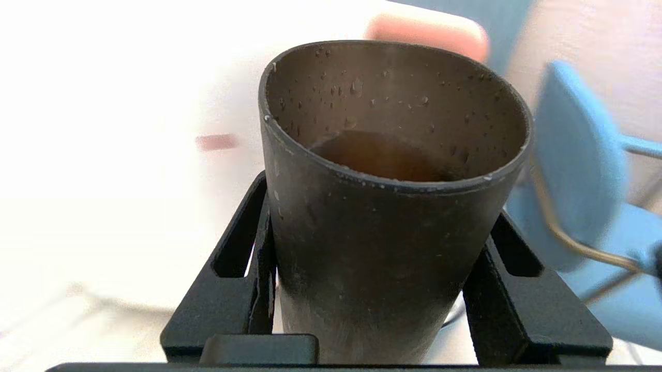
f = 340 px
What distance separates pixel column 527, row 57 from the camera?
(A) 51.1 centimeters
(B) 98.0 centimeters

(B)

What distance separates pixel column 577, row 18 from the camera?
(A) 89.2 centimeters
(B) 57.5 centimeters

(A)

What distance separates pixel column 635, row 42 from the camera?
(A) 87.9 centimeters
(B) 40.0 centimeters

(A)

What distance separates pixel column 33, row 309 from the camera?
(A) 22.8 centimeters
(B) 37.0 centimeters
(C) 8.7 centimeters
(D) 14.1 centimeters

(A)

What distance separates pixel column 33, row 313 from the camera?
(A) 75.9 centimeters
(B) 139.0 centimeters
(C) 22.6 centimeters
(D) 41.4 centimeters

(C)

